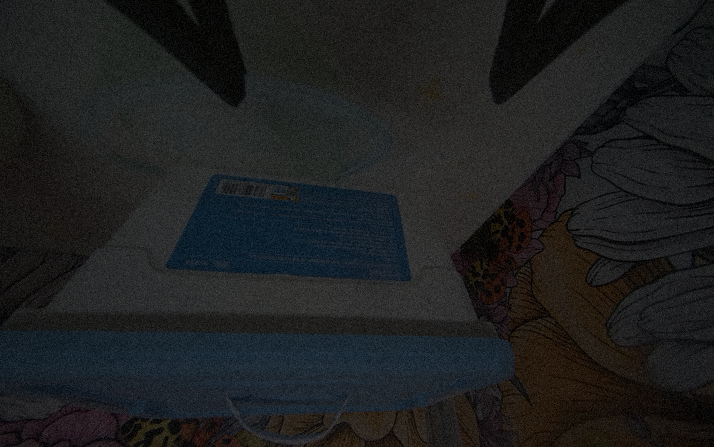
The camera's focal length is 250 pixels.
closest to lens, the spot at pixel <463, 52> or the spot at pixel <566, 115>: spot at pixel <463, 52>
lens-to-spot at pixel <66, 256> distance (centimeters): 37.0
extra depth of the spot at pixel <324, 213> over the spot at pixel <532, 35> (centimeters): 15.2
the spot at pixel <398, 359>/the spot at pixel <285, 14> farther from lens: spot at pixel <285, 14>
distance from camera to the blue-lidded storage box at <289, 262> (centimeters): 18.6
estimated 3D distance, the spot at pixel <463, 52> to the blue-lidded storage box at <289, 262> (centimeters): 19.5
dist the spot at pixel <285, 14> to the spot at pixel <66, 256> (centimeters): 47.0
